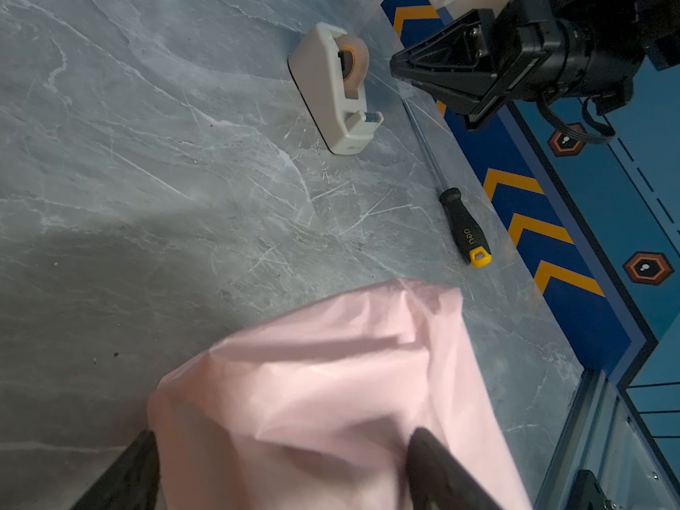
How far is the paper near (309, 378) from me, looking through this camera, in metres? I'd estimate 0.085 metres.
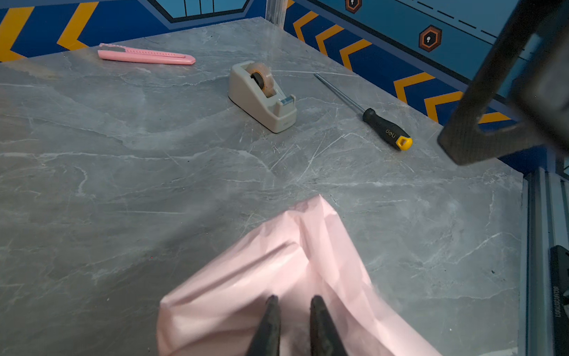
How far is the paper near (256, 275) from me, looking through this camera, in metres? I'd estimate 0.099 metres.
